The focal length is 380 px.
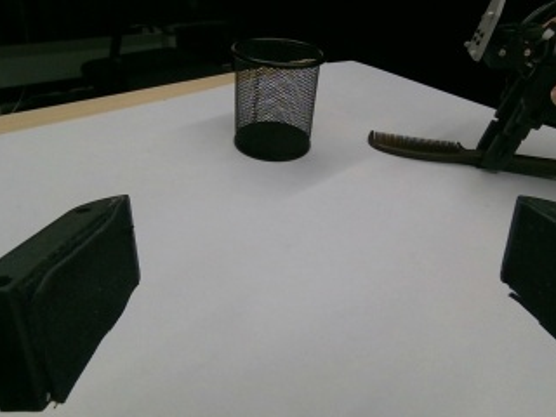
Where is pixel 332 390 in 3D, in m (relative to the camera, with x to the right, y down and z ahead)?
(0.029, 0.096, 0.198)

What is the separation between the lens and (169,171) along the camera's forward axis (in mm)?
357

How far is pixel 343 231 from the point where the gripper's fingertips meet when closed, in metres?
0.197

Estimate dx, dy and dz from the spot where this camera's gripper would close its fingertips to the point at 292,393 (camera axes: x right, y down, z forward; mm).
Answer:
(-7, 94, 84)

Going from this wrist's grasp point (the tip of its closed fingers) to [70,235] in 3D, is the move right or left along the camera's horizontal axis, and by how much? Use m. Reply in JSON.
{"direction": "left", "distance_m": 0.052}

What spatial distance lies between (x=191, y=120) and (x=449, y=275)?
0.325 meters

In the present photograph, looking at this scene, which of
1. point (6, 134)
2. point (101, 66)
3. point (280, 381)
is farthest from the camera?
point (101, 66)

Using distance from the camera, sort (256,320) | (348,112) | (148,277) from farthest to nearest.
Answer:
(348,112) > (148,277) > (256,320)

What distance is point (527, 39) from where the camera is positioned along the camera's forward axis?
0.319 metres

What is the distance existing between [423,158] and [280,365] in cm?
29.6

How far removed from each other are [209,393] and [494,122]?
1.261 ft

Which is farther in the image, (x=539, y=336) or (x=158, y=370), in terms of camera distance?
(x=539, y=336)

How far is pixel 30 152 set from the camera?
367 millimetres

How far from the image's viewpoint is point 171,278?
25.2cm

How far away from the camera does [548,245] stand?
0.264 ft

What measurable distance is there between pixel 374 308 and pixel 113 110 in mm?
377

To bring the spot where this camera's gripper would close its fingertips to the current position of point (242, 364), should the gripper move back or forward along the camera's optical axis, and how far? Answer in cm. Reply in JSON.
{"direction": "forward", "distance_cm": 9.6}

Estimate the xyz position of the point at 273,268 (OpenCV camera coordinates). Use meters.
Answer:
(-0.003, 0.042, 0.267)

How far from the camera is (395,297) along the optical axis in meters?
0.251

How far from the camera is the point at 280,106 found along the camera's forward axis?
1.154 ft

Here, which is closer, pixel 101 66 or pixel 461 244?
pixel 461 244

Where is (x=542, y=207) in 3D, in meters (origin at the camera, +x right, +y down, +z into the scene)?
(0.061, 0.000, 0.084)

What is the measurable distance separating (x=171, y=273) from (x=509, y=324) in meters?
0.226

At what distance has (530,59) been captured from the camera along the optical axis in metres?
0.327

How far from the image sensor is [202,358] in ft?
0.684

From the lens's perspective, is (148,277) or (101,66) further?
(101,66)

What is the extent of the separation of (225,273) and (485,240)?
215 mm
